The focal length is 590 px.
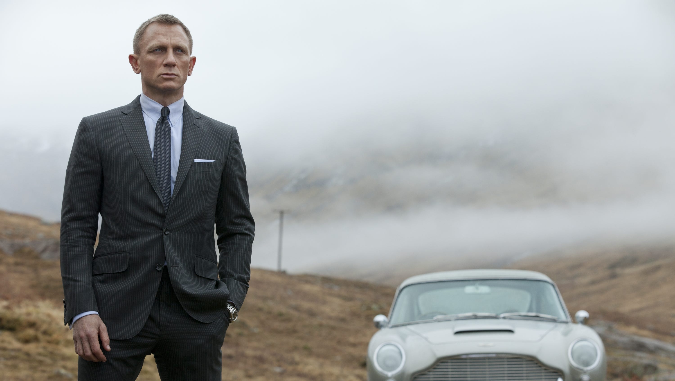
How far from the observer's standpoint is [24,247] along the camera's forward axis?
22.8 metres

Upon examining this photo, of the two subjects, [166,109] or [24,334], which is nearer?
[166,109]

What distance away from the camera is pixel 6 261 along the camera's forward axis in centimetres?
2072

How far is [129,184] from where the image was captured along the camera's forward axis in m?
2.29

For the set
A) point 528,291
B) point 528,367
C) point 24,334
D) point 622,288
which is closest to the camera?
point 528,367

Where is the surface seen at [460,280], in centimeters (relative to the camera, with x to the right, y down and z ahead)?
(146, 108, 699)

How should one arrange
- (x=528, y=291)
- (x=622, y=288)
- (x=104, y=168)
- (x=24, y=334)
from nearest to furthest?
(x=104, y=168), (x=528, y=291), (x=24, y=334), (x=622, y=288)

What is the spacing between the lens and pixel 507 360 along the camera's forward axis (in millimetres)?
5320

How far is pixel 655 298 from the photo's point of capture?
65125mm

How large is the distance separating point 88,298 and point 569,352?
4561mm

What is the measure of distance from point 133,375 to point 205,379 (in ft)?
0.88

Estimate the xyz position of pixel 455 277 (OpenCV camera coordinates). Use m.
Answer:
(1.42, 1.05, 7.06)

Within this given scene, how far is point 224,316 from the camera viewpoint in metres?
2.33

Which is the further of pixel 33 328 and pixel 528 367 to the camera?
pixel 33 328

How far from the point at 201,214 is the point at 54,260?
2227 cm

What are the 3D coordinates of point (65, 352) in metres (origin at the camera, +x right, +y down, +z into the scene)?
(-4.59, 2.73, 9.88)

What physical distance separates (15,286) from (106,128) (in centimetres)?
1672

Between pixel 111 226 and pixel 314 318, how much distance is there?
23.0m

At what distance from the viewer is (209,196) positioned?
7.99ft

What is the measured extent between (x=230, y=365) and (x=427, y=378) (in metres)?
7.76

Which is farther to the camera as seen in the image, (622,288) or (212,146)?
(622,288)

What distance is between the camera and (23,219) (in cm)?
3822

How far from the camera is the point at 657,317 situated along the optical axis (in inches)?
2132
